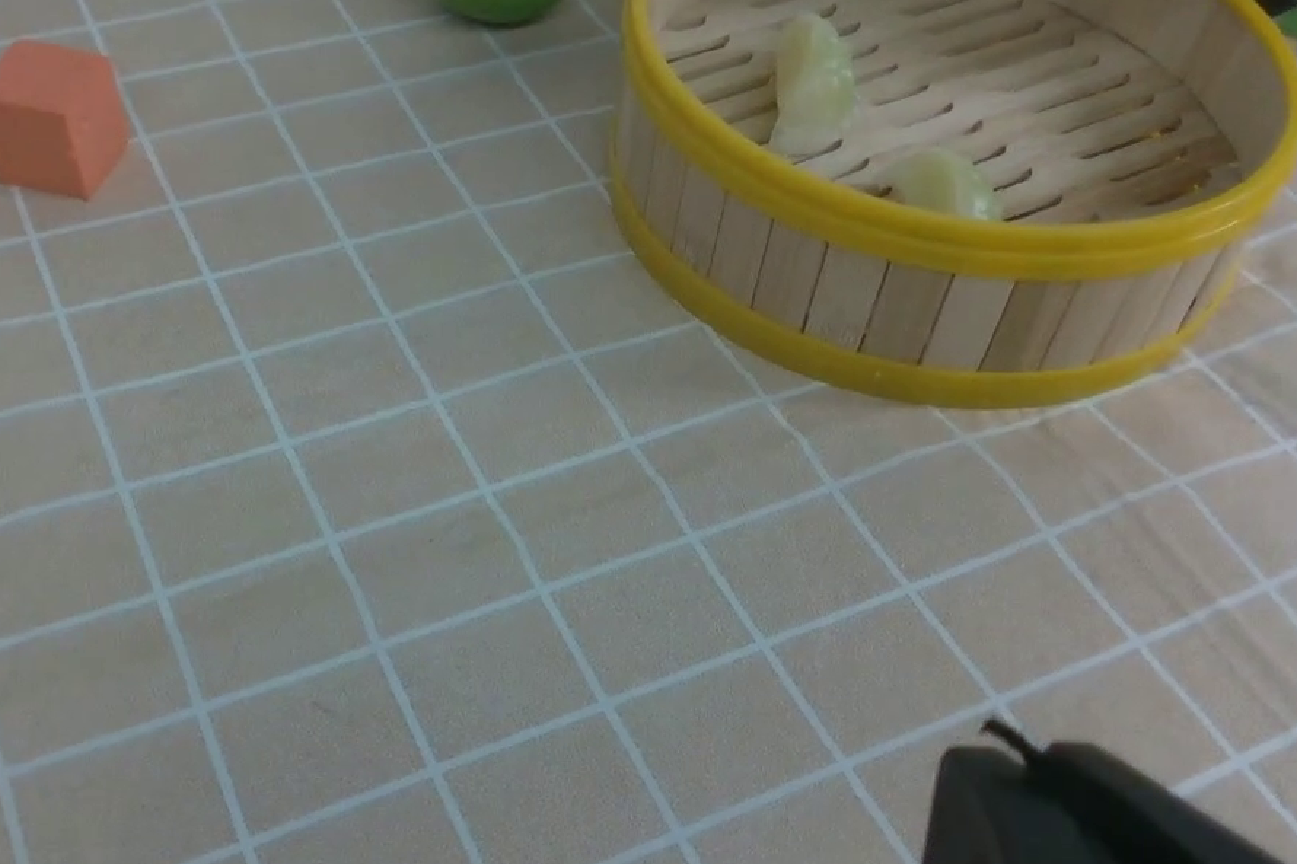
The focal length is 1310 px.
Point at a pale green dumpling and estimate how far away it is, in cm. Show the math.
Pixel: (940, 182)
Edge pixels: (891, 170), (994, 191)
Size in pixels = √((994 - 891)² + (191 - 170)²) = 105 px
Real size ≈ 3.4 cm
Distance = focal length · real size / size in pixels = 1310 · 3.4 / 105 = 42.4 cm
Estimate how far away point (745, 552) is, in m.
0.37
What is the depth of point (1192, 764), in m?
0.34
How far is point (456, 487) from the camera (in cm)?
38.3
